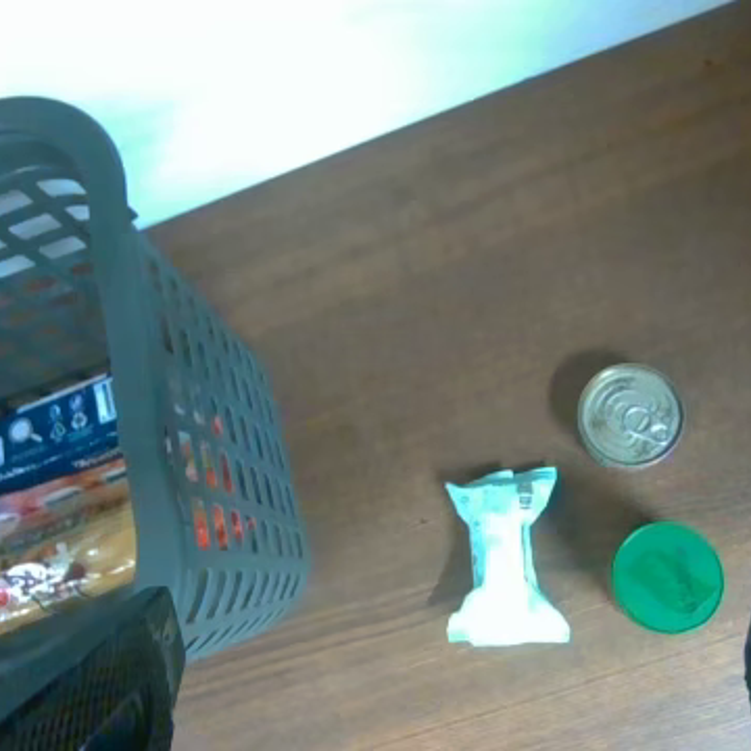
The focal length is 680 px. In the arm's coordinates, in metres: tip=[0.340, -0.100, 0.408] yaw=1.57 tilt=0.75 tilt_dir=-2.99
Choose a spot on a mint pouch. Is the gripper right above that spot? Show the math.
Mint pouch: at (505, 553)
Spot straight below the gripper: (549, 596)
Gap right in the image ≈ -0.028 m
Gap up in the image ≈ 0.028 m
Image right, in the arm's axes = (cos(yaw), sin(yaw)) = (cos(1.57), sin(1.57)) = (0.001, 1.000)
Image up, in the arm's axes = (-sin(yaw), cos(yaw)) = (-1.000, 0.001)
Move = gap right × image right + gap up × image up = -0.028 × (0.001, 1.000) + 0.028 × (-1.000, 0.001) = (-0.028, -0.028) m
New position = tip + move = (0.340, -0.100) + (-0.028, -0.028) = (0.312, -0.128) m
Distance to move = √((-0.028)² + (-0.028)²) = 0.040 m
Lined up (within 0.02 m)? 0.040 ≥ 0.02, so no
